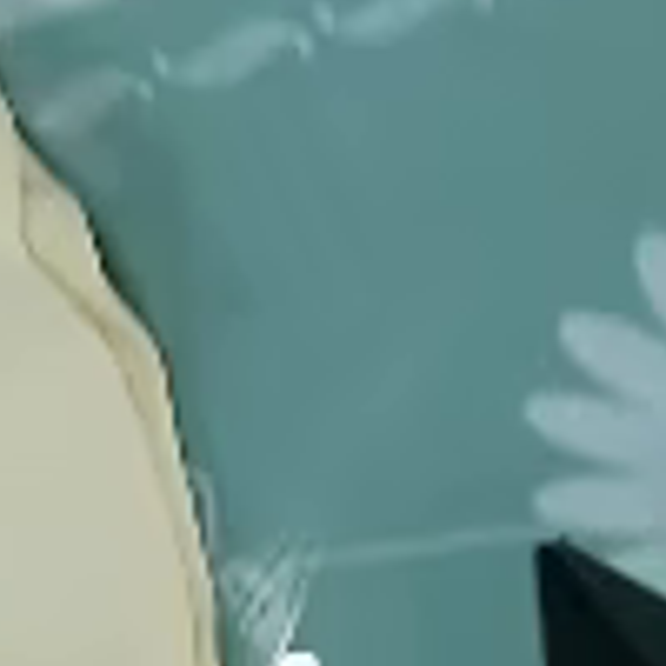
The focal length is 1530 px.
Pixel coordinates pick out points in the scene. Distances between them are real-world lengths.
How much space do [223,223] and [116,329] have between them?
38 millimetres

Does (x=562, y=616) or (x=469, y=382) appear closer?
(x=562, y=616)

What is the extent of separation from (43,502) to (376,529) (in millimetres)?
82

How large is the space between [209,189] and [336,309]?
36mm

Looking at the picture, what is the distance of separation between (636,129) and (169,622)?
0.163m

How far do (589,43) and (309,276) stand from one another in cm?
7.6

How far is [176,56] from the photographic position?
305mm

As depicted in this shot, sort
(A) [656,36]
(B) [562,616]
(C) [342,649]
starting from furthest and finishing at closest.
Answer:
(C) [342,649], (A) [656,36], (B) [562,616]

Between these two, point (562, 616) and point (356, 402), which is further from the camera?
point (356, 402)

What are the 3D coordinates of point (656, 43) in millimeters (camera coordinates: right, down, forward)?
(57, -51, 273)

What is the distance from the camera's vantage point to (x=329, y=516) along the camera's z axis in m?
0.338

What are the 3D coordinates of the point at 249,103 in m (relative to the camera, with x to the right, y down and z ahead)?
(-0.017, -0.046, 0.304)

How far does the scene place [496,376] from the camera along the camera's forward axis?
0.310 metres

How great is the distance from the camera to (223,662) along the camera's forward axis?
367 mm

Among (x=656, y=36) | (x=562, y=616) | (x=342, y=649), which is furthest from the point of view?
(x=342, y=649)

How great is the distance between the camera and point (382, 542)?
33.6cm

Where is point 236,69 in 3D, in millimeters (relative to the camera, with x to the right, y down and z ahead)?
(-19, -52, 301)

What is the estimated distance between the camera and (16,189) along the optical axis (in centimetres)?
32.7

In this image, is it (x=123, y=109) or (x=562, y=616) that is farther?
(x=123, y=109)

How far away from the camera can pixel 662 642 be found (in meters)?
0.164

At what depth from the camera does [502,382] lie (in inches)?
12.19

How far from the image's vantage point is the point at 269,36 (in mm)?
296

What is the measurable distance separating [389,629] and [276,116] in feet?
0.393
